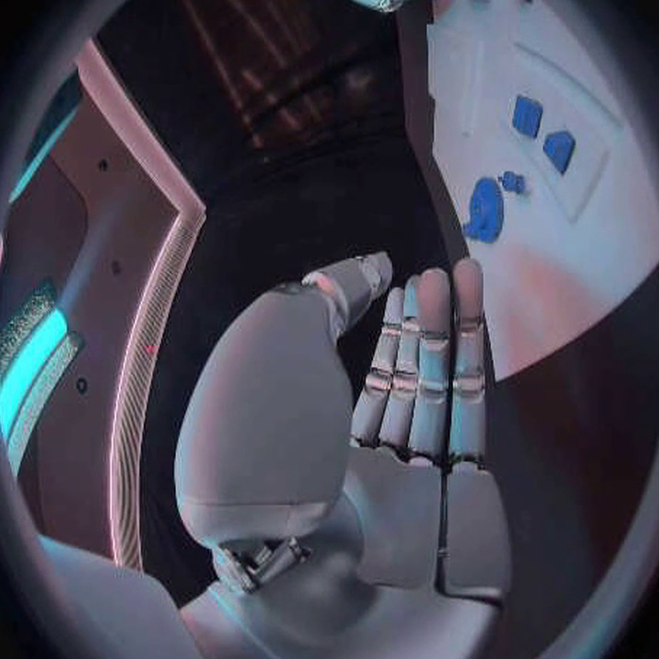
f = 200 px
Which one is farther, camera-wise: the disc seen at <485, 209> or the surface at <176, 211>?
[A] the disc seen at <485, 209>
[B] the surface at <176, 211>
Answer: [B]
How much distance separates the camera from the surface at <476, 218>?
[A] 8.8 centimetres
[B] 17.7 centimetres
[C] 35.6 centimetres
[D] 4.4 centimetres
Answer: [B]
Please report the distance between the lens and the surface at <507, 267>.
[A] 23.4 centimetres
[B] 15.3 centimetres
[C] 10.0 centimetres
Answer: [B]
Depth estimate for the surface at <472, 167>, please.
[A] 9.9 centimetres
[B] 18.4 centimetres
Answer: [B]
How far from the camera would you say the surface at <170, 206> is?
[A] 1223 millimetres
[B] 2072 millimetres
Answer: [A]
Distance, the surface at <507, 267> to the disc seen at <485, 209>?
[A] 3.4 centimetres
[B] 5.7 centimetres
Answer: [B]
